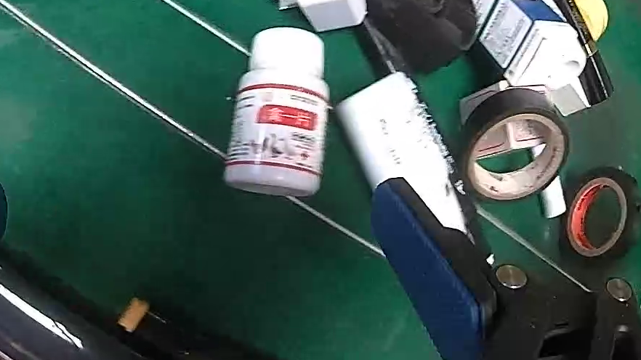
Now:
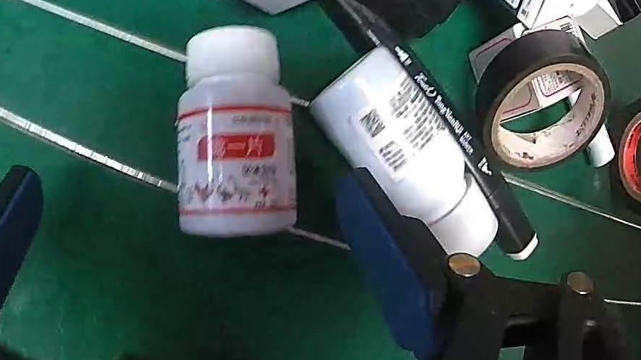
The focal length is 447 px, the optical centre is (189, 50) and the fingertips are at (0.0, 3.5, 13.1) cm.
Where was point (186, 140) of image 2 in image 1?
[248, 107]
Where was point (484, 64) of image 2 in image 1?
[470, 108]
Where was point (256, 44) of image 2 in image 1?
[313, 46]
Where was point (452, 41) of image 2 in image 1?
[449, 83]
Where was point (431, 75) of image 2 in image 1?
[429, 106]
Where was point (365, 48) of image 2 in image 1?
[382, 74]
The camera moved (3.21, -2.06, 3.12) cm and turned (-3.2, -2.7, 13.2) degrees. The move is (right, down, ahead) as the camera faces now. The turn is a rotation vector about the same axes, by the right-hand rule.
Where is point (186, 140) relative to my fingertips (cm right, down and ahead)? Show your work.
Match in image 1: (248, 107)
Lens distortion: small
With the camera's turn undone = (248, 107) rotated by (3.2, 2.7, -13.2) degrees = (278, 65)
Parallax in x = 278 - 186 = 92 px
Pixels from centre = 278 - 189 = 89 px
Depth = (focal length * move right - pixels from centre * move ahead) / parallax = (447 * 3.21 - 89 * 3.12) / 92 = (1434.87 - 277.68) / 92 = 1157.19 / 92 = 12.6 cm
Right of the camera = (x - centre x) * depth / focal length = (186 - 189) * 12.6 / 447 = -0.1 cm
Down from the camera = (y - centre y) * depth / focal length = (140 - 50) * 12.6 / 447 = 2.5 cm
From the fingertips = (right, down, depth) - fingertips = (-0.1, 2.5, 12.6) - (0.0, 3.5, 13.1) = (-0.1, -1.0, -0.5) cm
Would closing now pinch that exact spot? maybe
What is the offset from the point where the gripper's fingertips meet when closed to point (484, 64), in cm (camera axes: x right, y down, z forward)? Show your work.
Match in image 1: (470, 108)
Lens distortion: large, but it mostly cancels out here
With the camera's turn undone = (470, 108) rotated by (3.2, 2.7, -13.2) degrees = (503, 14)
Parallax in y = 14 - 64 = -50 px
Pixels from centre = 14 - 50 = -36 px
Depth = (focal length * move down - pixels from centre * move ahead) / parallax = (447 * (-2.06) - (-36) * 3.12) / (-50) = (-920.82 - (-112.32)) / (-50) = -808.5 / (-50) = 16.2 cm
Right of the camera ~ 12.7 cm
Down from the camera ~ 0.6 cm
From the fingertips = (right, down, depth) - fingertips = (12.7, 0.6, 16.2) - (0.0, 3.5, 13.1) = (12.7, -2.9, 3.1) cm
Would closing now pinch that exact spot? no
